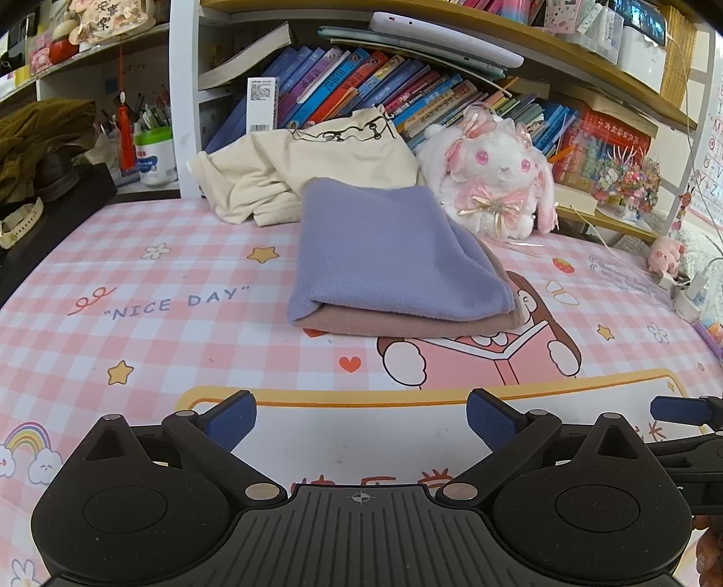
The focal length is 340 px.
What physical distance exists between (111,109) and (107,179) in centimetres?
22.5

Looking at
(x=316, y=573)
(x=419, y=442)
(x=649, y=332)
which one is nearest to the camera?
(x=316, y=573)

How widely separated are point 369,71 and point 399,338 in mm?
418

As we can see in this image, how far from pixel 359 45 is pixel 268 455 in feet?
1.728

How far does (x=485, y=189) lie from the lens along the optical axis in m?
0.408

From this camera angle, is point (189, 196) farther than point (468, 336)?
Yes

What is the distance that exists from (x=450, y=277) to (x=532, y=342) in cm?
10.7

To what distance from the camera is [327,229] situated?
300 millimetres

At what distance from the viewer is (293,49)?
0.403 m

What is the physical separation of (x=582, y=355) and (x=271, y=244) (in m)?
0.357

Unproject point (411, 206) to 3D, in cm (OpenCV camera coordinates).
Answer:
(5.5, -12.0, 36.8)

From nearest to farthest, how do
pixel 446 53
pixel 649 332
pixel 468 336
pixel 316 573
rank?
pixel 316 573 < pixel 468 336 < pixel 649 332 < pixel 446 53

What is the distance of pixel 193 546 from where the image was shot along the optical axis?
0.041 meters

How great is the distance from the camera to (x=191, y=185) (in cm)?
44.8

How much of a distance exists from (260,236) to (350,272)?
182mm

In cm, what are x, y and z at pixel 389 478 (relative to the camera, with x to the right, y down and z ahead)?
(1.6, 10.1, 18.8)

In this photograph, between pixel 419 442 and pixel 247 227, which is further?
pixel 247 227

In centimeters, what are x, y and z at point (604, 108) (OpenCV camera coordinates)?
(44.4, -37.5, 41.7)

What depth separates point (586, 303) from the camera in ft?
1.167

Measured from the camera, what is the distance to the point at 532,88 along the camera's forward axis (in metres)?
0.468

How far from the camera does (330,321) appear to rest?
0.849ft

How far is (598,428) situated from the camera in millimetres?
75

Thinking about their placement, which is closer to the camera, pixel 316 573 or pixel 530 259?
pixel 316 573
